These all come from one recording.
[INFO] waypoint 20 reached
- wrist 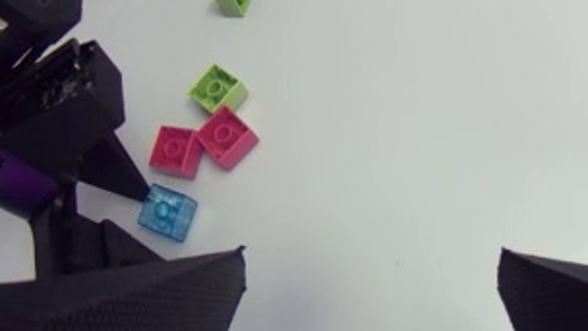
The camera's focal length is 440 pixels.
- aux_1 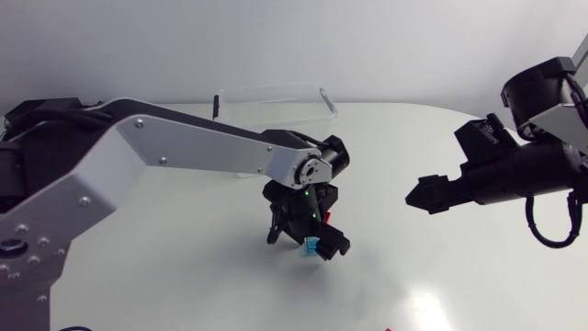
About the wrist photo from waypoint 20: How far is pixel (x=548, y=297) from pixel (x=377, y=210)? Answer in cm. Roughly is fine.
20
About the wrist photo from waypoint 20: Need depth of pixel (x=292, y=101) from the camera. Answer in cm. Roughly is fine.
32
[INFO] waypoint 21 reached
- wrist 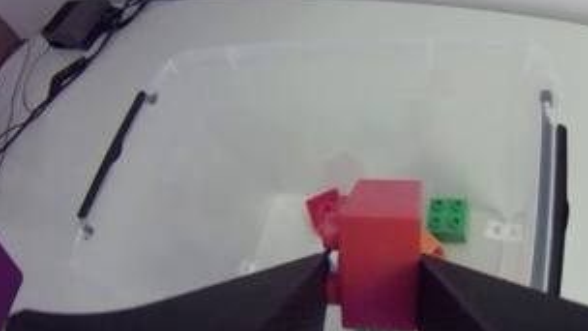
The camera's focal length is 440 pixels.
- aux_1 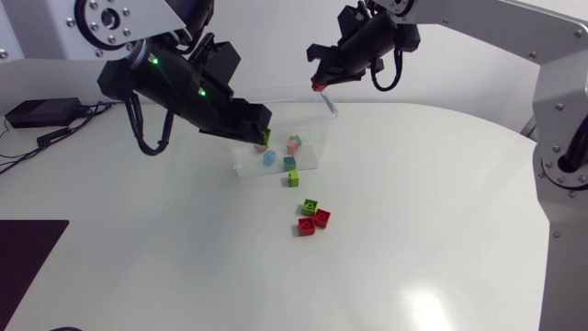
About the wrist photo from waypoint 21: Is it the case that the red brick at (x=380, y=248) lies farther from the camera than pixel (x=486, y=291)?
yes
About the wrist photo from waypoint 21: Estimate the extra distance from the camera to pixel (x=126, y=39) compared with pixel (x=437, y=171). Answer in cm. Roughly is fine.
48
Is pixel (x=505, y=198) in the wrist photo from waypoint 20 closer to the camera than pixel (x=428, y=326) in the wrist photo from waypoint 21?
no
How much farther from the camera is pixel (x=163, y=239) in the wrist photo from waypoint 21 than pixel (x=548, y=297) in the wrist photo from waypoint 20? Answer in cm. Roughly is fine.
26
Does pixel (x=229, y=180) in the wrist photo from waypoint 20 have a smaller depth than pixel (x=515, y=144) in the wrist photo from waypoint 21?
no
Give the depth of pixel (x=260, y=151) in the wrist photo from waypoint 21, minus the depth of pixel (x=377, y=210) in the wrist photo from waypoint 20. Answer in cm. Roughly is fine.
11
